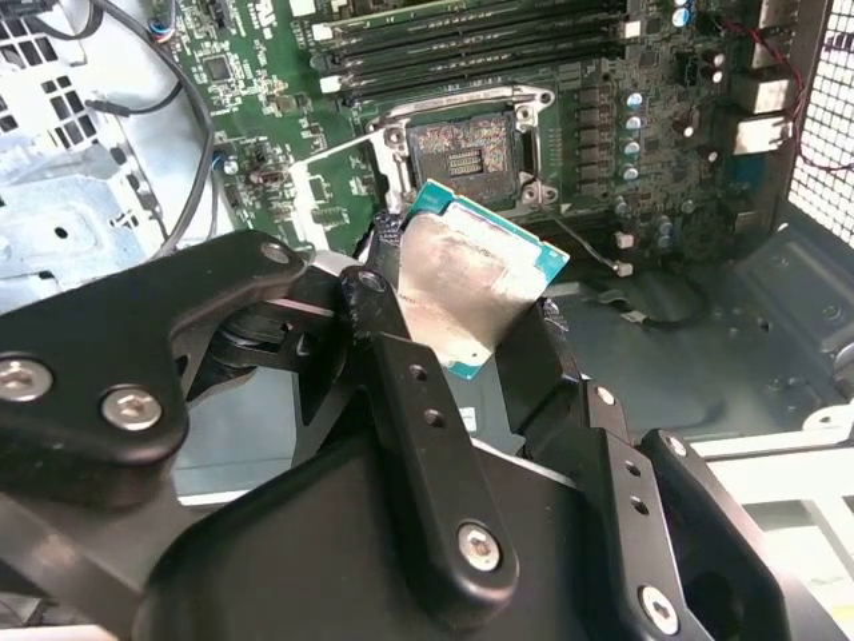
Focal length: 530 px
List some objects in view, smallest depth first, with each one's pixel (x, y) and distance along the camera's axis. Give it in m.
black cable: [95, 19], 0.253 m
green motherboard: [327, 115], 0.290 m
black cable: [118, 110], 0.292 m
black cable: [703, 306], 0.305 m

